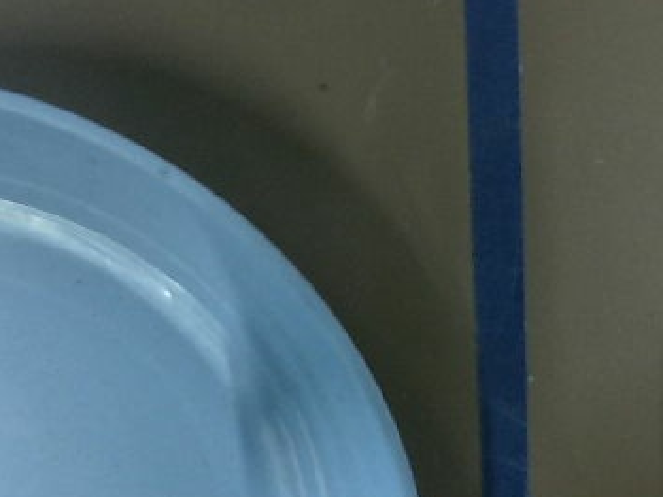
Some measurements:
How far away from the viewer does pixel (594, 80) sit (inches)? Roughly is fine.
7 inches
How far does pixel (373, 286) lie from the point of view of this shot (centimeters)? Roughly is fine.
18 centimeters
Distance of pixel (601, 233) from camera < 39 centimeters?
yes
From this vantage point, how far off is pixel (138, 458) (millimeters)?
177 millimeters
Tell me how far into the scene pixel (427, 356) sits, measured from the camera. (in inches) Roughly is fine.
7 inches
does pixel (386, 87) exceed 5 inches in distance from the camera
yes
